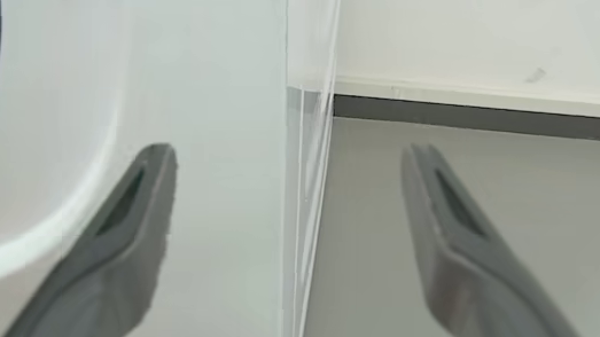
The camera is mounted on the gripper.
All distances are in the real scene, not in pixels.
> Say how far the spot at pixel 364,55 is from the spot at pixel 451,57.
13.6 centimetres
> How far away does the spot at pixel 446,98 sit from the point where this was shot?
91.6 centimetres
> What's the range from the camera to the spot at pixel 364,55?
90.6 centimetres
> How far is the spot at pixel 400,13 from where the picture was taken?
85.0 centimetres
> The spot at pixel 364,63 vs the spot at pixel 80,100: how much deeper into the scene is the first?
64.4 centimetres
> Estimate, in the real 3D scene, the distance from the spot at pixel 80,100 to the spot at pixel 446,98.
73.7 centimetres
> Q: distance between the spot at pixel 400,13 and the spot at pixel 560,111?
29.4 centimetres
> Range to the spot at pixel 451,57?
88.1 centimetres
